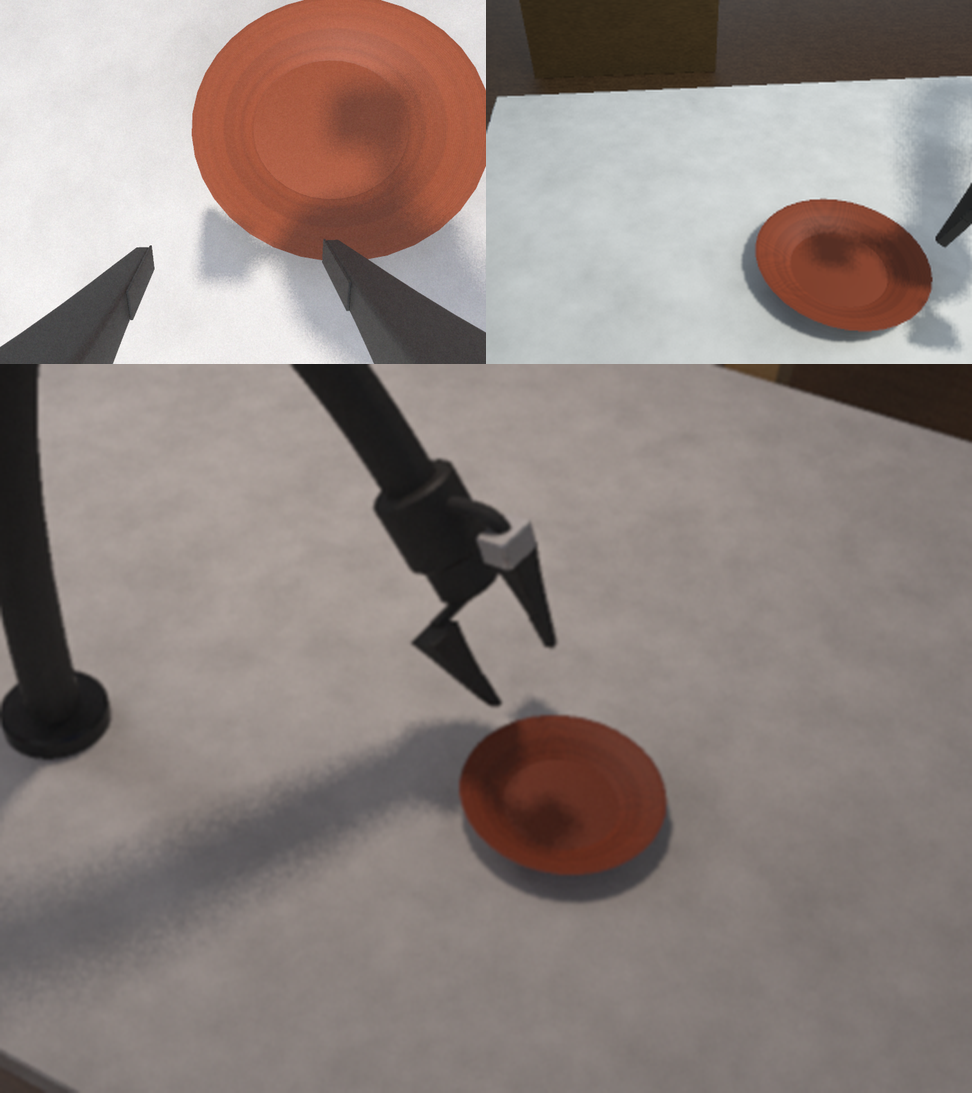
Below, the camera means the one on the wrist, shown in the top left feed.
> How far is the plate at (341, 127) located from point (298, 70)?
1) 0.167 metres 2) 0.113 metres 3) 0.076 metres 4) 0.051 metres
4) 0.051 metres
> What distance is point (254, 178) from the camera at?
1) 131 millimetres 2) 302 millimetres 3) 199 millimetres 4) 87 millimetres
3) 199 millimetres
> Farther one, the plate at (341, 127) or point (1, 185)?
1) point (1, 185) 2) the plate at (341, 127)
1) point (1, 185)
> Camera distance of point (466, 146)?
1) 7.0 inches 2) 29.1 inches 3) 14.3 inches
1) 7.0 inches
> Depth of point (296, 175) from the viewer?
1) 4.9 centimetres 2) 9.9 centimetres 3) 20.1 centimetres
3) 20.1 centimetres
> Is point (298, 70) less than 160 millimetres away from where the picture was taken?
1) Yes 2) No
2) No
